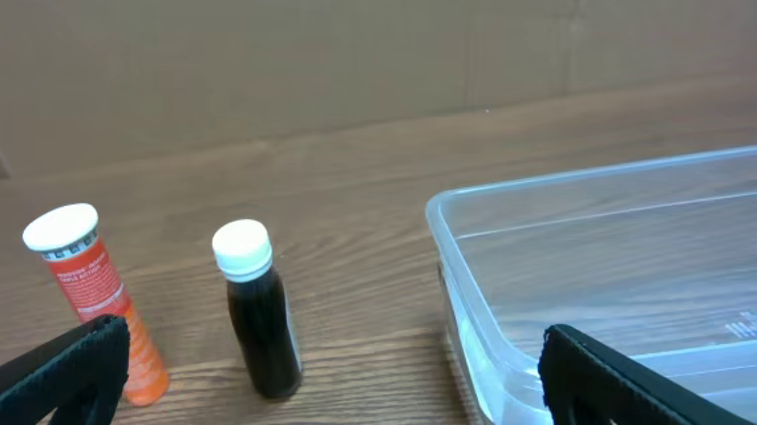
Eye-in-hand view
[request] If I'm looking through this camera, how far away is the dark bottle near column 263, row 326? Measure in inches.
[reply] 9.2
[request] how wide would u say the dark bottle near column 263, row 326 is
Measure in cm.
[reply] 3.3
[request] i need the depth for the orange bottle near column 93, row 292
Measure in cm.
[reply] 22.4
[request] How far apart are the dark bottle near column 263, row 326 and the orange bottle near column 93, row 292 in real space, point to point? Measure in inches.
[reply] 3.5
